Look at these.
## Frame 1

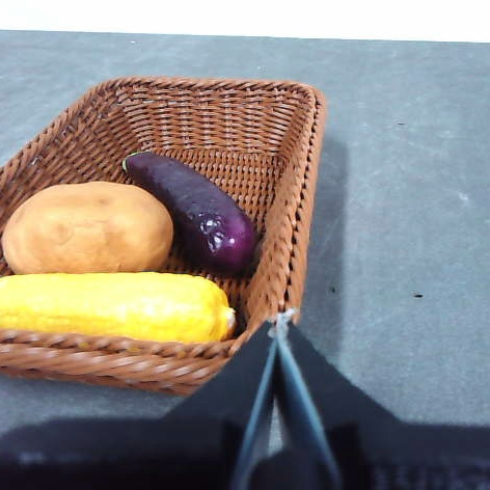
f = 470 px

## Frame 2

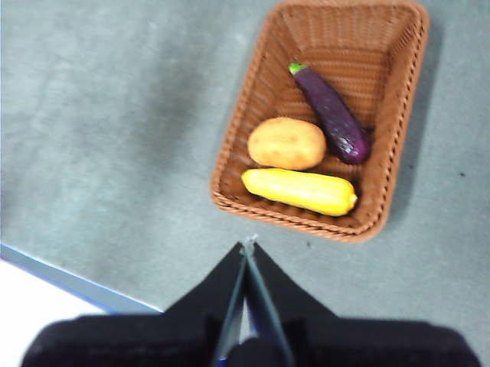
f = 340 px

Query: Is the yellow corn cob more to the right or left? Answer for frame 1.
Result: Left
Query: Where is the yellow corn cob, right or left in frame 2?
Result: Right
